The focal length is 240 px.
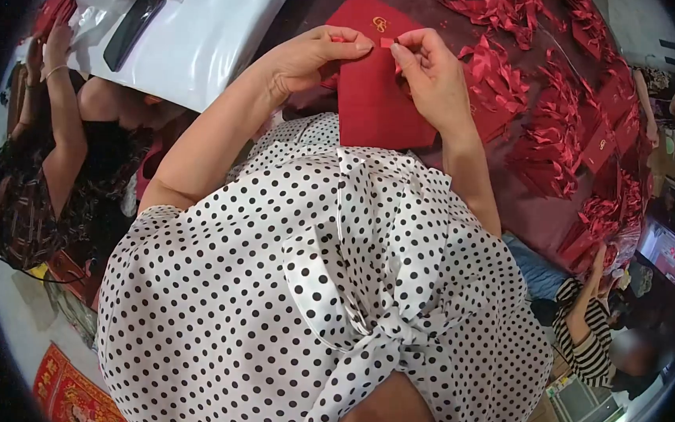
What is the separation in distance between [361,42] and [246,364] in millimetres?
288

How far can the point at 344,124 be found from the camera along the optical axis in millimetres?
271

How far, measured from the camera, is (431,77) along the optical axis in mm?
200

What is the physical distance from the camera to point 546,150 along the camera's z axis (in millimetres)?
327

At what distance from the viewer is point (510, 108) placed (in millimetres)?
320

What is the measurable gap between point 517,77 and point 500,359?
0.49m

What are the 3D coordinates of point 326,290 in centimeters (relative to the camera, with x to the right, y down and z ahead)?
(-0.5, 3.5, 10.3)

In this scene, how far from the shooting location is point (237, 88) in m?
0.21

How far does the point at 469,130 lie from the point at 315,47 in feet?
0.57

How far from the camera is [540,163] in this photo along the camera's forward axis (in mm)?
349

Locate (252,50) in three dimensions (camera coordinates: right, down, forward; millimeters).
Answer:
(-133, -242, 290)

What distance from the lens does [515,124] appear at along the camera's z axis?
0.40m

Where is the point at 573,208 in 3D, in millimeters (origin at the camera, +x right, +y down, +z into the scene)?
(752, -1, 489)

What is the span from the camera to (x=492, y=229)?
0.27 metres

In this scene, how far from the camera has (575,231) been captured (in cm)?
52.4
